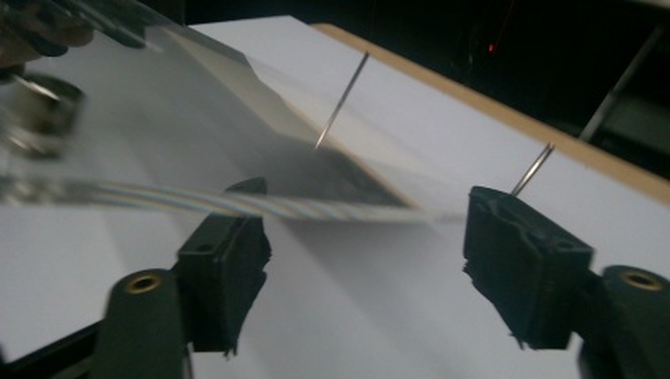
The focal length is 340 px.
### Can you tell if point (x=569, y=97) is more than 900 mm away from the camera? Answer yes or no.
yes

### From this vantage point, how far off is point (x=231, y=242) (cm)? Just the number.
7.4

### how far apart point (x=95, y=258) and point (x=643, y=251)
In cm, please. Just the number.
41.9

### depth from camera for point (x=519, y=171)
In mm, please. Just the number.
358

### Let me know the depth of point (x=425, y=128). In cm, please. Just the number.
40.6

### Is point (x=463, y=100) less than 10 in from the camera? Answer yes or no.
no

